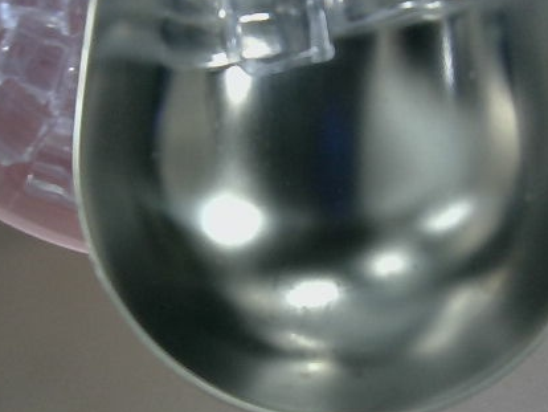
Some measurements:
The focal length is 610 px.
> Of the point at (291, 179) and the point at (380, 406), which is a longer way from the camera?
point at (291, 179)
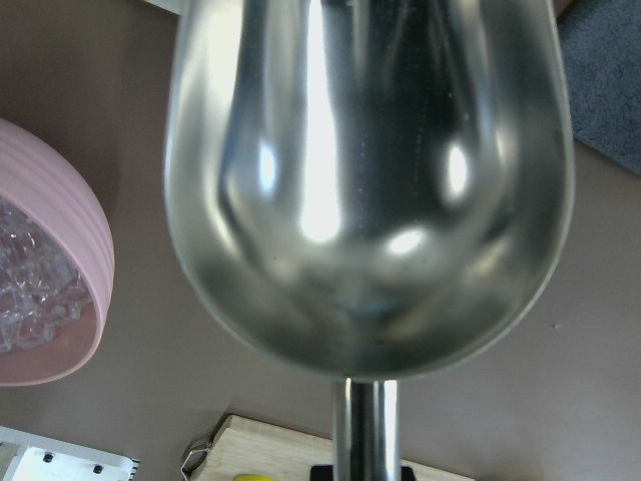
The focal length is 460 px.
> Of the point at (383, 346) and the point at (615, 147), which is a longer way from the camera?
point at (615, 147)
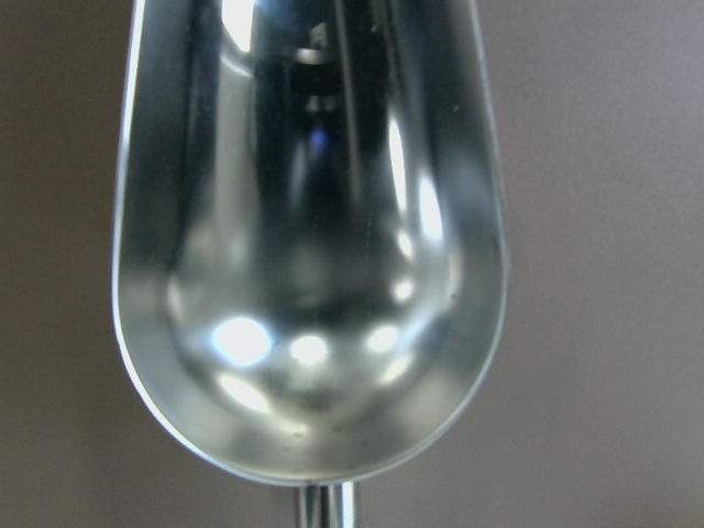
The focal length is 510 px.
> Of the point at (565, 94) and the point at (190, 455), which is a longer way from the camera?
point at (190, 455)
